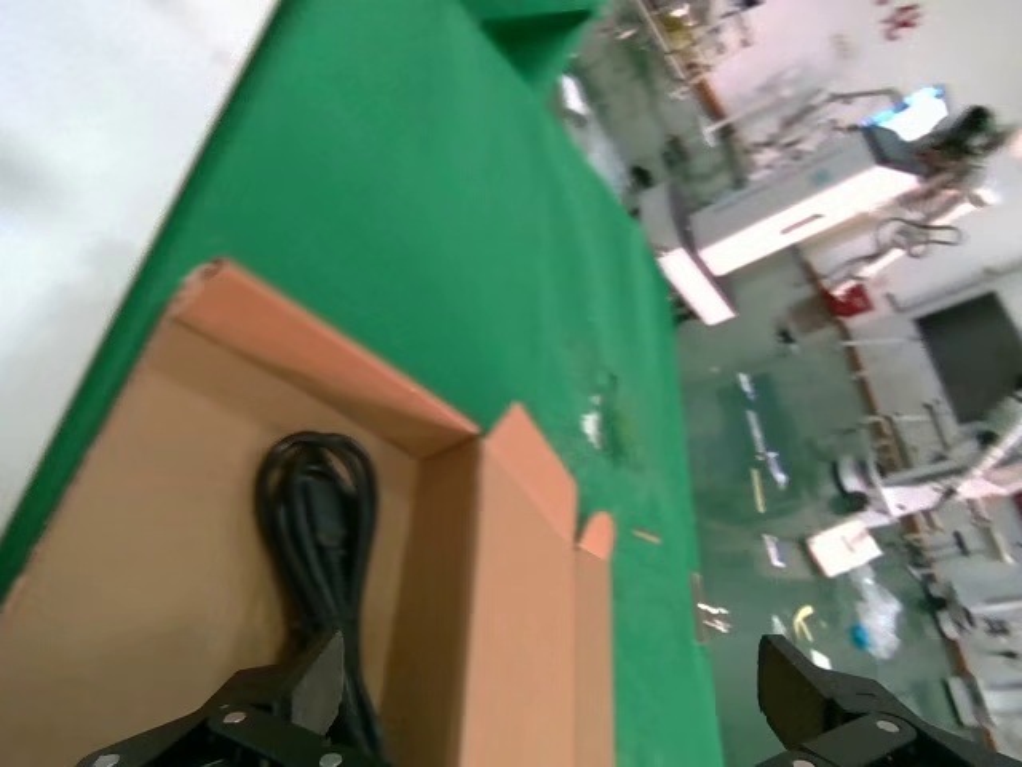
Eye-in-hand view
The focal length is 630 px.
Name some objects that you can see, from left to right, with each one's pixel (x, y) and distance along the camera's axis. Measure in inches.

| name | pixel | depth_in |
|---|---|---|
| black power cable | [316, 496] | 12.3 |
| cardboard box | [487, 636] | 13.0 |
| cardboard box | [840, 548] | 141.6 |
| clear plastic bag | [877, 609] | 165.9 |
| black power cable | [917, 238] | 105.2 |
| black panel | [974, 349] | 243.7 |

